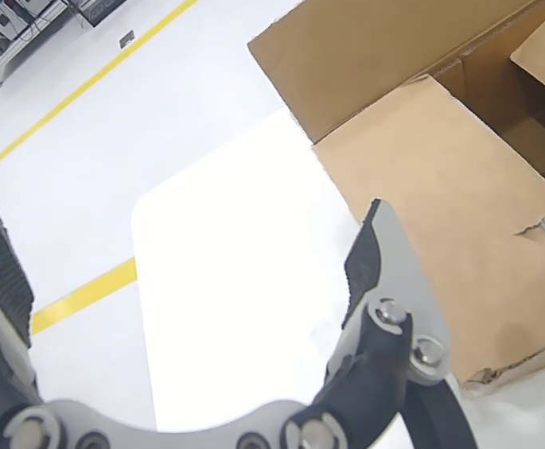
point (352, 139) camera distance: 0.37 m
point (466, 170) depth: 0.32 m
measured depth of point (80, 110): 2.07 m
